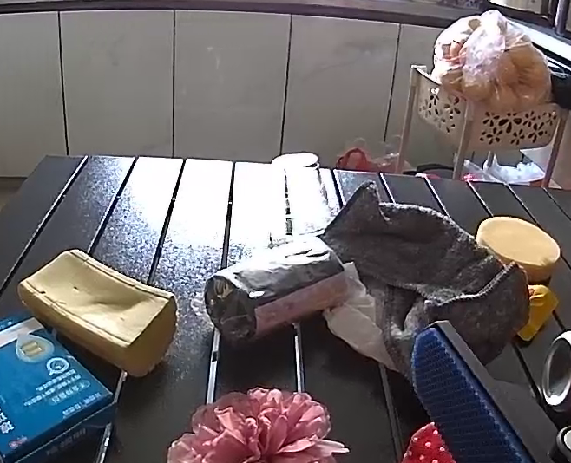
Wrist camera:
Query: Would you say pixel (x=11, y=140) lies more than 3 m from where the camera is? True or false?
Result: false
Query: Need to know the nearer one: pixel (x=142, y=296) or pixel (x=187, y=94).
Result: pixel (x=142, y=296)
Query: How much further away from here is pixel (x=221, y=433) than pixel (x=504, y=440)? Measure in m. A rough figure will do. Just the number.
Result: 0.2
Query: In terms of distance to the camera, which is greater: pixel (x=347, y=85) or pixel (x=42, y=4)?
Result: pixel (x=347, y=85)
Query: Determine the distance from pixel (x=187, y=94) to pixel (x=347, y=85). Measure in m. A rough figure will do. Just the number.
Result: 0.6
